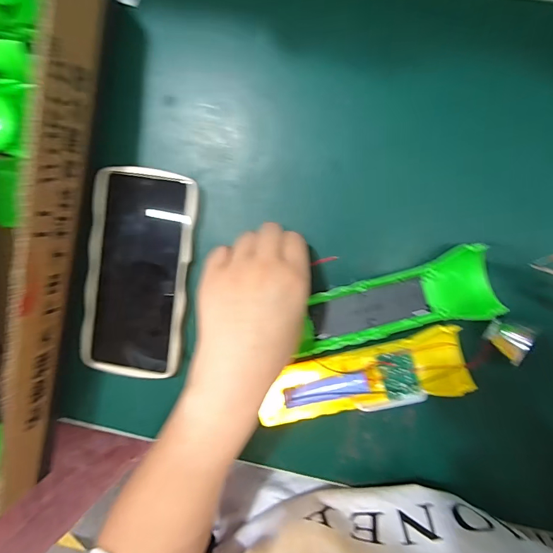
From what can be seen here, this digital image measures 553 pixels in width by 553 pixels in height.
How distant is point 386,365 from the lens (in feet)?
0.927

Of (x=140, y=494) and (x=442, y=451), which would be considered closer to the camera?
(x=140, y=494)

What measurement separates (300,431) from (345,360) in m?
0.071

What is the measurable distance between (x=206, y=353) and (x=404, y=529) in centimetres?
18.6

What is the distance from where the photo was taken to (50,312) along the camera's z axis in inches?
11.41

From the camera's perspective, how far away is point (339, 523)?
27.9cm

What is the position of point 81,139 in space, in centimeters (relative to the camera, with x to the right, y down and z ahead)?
(-14.7, -10.3, 29.0)

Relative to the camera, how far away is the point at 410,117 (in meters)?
0.529

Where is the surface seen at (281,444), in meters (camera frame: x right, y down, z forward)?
(0.004, 0.140, 0.320)

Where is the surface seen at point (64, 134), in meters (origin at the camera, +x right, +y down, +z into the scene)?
(-0.145, -0.097, 0.262)

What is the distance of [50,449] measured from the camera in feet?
1.102

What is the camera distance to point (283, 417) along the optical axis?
12.28 inches

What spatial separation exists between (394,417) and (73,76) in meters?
0.349

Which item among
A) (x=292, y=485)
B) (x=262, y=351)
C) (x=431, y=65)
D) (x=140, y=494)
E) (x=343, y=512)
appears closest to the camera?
(x=262, y=351)

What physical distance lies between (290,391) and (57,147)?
0.786ft

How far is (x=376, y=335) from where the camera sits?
0.290 meters

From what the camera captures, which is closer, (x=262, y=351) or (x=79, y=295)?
(x=262, y=351)

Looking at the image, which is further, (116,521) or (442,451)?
(442,451)

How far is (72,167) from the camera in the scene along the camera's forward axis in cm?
28.8

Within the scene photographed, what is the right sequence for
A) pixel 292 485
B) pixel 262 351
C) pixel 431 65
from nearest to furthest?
pixel 262 351 → pixel 292 485 → pixel 431 65

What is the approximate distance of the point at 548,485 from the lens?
12.12 inches

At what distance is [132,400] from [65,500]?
225mm

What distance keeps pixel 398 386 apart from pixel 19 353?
0.882 ft
